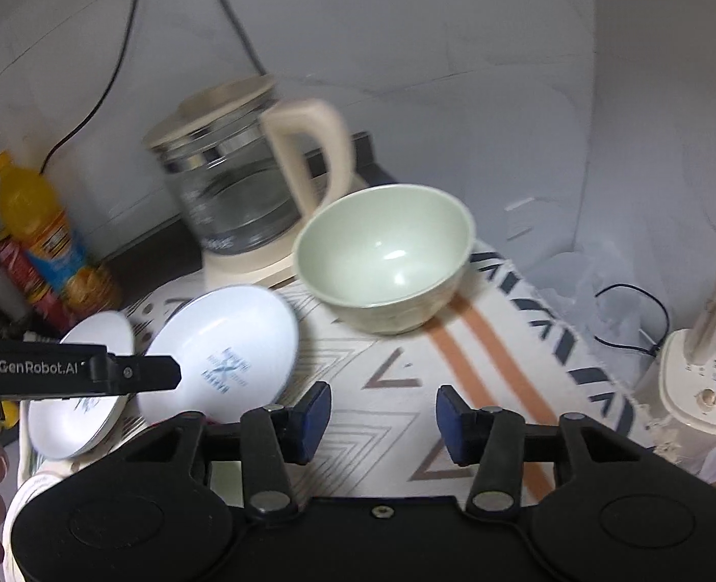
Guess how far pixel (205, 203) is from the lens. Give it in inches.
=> 13.3 inches
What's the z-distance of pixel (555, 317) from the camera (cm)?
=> 30.7 centimeters
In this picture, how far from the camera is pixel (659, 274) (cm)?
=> 69.5 centimeters
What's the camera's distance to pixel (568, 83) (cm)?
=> 61.4 centimeters
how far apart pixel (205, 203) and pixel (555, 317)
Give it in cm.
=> 34.0 centimeters
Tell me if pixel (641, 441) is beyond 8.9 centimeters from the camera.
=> yes
